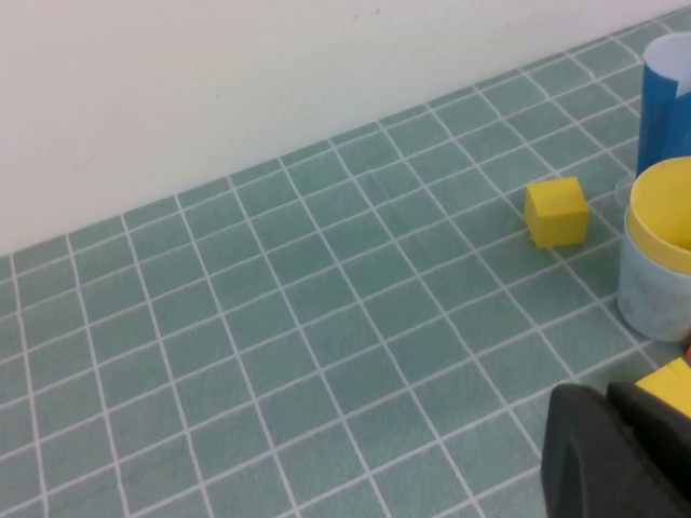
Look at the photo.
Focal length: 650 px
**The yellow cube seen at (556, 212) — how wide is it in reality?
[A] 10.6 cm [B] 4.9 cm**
[B] 4.9 cm

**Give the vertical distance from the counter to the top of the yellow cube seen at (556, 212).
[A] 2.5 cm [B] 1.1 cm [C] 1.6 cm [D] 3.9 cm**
[D] 3.9 cm

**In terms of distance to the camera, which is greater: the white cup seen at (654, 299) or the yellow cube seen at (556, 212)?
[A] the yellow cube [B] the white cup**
[A] the yellow cube

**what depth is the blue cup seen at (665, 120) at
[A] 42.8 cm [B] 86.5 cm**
[A] 42.8 cm

